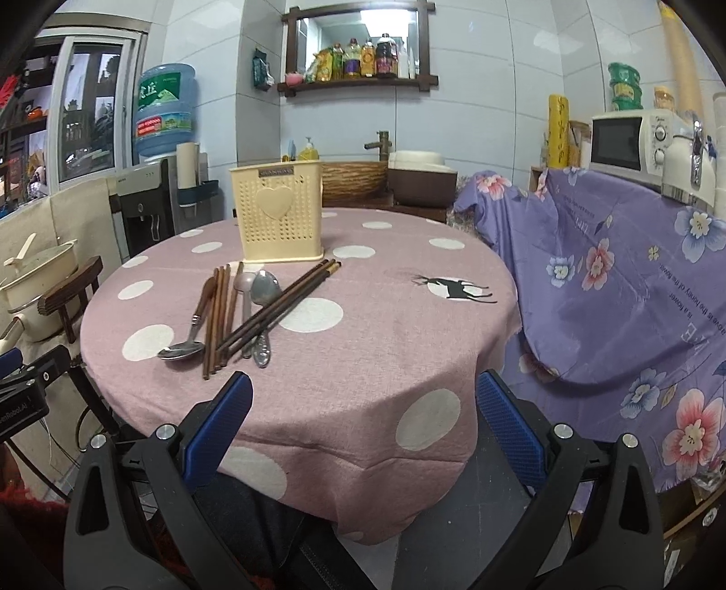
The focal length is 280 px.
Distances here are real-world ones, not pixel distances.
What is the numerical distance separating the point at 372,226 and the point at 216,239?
366 millimetres

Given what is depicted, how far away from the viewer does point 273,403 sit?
181mm

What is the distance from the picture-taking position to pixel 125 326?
0.823 ft

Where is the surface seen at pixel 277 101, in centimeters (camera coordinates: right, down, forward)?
(-44.0, -97.3, 112.8)

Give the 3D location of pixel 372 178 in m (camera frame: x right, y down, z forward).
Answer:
(0.030, -0.412, 0.943)

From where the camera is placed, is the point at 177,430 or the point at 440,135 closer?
the point at 177,430

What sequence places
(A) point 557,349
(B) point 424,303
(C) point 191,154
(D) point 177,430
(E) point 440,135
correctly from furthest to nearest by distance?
(E) point 440,135 > (C) point 191,154 > (A) point 557,349 > (B) point 424,303 > (D) point 177,430

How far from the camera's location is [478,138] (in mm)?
1108

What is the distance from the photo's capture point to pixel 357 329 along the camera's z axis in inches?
10.58

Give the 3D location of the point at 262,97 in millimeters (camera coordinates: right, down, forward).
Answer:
(-467, -894, 986)

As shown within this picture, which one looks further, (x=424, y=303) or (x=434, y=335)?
(x=424, y=303)

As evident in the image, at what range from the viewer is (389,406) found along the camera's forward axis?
0.634 ft

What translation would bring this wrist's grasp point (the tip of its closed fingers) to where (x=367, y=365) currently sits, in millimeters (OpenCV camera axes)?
(2, 22, 94)

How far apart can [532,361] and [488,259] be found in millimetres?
482

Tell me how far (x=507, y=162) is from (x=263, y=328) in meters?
1.364

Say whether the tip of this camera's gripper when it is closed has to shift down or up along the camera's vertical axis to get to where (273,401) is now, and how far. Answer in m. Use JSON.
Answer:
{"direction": "down", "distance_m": 0.042}

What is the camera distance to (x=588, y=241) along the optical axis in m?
0.650

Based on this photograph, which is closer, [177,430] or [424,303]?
[177,430]

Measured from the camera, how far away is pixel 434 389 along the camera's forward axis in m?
0.212

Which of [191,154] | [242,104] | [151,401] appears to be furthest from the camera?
[242,104]

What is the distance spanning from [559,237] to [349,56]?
119.1cm

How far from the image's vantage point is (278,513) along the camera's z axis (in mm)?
177

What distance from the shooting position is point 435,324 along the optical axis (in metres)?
0.274

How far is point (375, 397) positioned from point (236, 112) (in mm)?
1153

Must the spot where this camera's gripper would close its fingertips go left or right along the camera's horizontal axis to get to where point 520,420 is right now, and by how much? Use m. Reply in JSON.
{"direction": "right", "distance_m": 0.049}

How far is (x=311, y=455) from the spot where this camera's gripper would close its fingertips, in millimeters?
101

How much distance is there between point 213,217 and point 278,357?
1.099m
